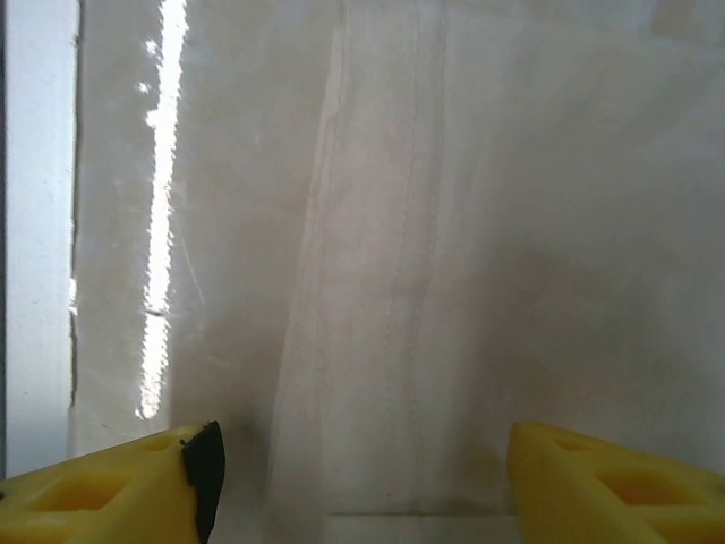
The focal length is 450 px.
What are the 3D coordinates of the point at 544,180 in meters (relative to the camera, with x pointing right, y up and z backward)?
(0.039, 0.020, -0.094)

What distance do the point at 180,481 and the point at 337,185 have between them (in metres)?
0.062

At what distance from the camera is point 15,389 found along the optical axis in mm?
96

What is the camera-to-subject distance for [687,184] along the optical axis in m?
0.096

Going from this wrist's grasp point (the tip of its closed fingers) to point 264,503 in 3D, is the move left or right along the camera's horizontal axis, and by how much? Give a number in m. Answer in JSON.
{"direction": "left", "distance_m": 0.024}

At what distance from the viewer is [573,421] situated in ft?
0.340

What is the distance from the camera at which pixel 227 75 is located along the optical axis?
8.8 centimetres

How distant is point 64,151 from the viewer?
8.9cm

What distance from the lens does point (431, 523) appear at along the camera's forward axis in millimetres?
106

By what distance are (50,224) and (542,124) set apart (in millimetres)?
104

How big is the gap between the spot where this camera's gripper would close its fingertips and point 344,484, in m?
0.017

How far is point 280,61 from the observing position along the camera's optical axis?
0.289ft

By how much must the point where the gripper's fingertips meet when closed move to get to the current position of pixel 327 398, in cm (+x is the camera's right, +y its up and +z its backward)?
(-0.8, 0.8, -0.7)

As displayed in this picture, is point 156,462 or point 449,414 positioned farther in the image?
point 449,414

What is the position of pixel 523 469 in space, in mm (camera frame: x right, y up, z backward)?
(31, -37, -85)

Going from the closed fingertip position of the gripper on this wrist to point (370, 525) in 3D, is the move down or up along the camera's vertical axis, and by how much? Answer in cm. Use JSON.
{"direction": "down", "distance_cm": 2.3}

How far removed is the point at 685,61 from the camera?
0.301 feet

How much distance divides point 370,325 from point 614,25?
0.261 feet

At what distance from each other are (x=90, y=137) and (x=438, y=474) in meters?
0.105

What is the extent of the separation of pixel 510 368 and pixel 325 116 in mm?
68

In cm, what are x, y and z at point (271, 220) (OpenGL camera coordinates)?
(-1.9, 1.2, -9.3)

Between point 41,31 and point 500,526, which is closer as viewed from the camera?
point 41,31

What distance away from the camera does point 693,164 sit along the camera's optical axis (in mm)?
95

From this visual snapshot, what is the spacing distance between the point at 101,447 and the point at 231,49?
0.297ft
